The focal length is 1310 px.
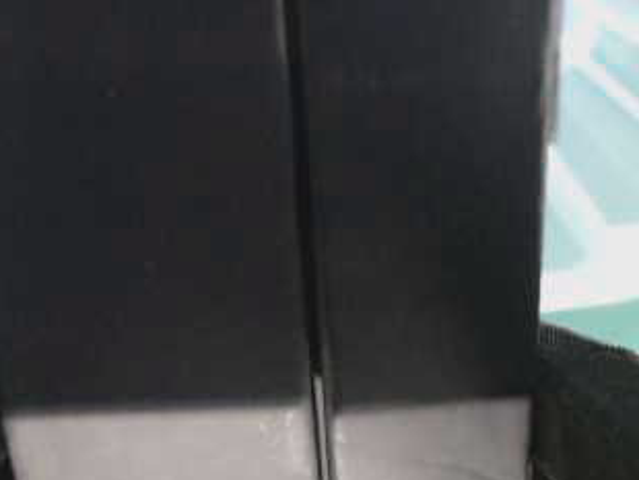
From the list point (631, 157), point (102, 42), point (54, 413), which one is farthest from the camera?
point (631, 157)

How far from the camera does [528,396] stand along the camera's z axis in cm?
13.1

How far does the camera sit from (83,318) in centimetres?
12.2

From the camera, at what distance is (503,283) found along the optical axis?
123 mm

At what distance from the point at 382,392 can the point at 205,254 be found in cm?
2.4

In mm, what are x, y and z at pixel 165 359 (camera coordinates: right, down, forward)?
(-15, 11, 125)

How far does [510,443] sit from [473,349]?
1.3 cm

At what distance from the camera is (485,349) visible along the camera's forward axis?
12.7 cm

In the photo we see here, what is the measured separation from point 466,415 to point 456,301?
14 mm

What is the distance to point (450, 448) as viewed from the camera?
133 millimetres

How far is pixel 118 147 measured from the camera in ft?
0.370

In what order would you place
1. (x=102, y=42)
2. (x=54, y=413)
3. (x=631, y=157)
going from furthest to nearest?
1. (x=631, y=157)
2. (x=54, y=413)
3. (x=102, y=42)

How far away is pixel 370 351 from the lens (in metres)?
0.127

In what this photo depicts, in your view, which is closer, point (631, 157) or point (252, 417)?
point (252, 417)

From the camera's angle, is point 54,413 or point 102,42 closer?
point 102,42

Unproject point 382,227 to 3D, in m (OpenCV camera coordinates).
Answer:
(0.006, -0.001, 0.119)

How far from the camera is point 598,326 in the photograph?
553mm

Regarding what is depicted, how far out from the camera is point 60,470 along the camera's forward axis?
131mm

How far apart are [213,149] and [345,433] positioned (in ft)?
0.114

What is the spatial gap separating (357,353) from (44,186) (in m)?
0.034

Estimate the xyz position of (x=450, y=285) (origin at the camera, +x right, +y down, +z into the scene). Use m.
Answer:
(0.012, 0.004, 0.123)

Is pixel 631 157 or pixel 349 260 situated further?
pixel 631 157
